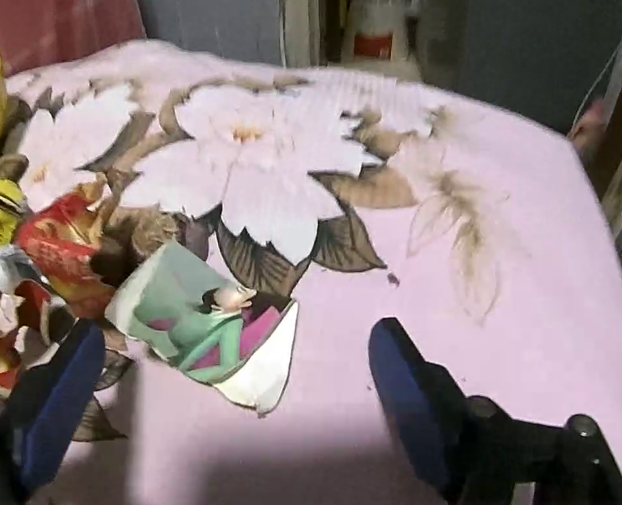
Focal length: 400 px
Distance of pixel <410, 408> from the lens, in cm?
8.7 cm.

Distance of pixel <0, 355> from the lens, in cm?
11.4 cm.

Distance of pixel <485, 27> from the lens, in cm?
78.2 cm.

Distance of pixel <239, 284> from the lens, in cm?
14.5 cm.

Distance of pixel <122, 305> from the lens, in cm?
10.9 cm.

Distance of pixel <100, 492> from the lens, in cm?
9.3 cm.

